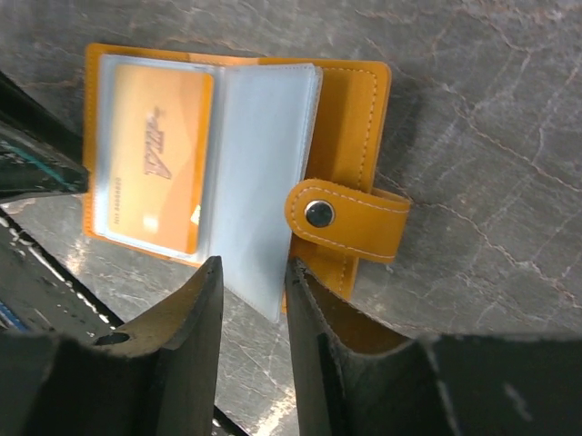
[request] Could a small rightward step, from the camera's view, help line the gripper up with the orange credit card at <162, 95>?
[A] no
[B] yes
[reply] A
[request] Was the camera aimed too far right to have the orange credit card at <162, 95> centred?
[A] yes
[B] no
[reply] A
